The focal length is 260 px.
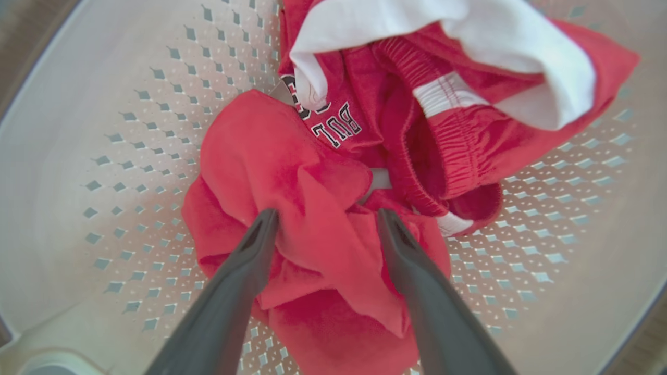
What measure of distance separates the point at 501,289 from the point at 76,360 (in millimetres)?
221

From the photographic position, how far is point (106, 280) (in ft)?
0.478

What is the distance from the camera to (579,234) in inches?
5.02

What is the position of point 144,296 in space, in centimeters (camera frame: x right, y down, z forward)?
(-12.4, 7.5, 16.2)

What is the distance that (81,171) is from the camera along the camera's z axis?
130 mm

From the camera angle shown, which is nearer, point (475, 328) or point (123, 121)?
point (475, 328)

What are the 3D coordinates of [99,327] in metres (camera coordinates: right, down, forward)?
(-0.125, 0.078, 0.128)

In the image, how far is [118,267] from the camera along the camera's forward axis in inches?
6.15

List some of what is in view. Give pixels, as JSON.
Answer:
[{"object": "clothing", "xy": [260, 157]}]

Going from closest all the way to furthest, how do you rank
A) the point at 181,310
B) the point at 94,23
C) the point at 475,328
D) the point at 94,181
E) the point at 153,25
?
1. the point at 475,328
2. the point at 94,23
3. the point at 153,25
4. the point at 94,181
5. the point at 181,310

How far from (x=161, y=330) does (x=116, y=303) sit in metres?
0.031

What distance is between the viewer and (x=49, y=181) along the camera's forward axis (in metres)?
0.117

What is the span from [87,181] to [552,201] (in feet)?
0.871

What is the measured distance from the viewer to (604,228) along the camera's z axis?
0.119m

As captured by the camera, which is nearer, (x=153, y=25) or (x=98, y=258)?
(x=153, y=25)

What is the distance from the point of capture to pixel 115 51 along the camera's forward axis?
11.0 centimetres

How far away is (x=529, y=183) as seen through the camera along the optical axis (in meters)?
0.163

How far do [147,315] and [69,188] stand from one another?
8.8cm
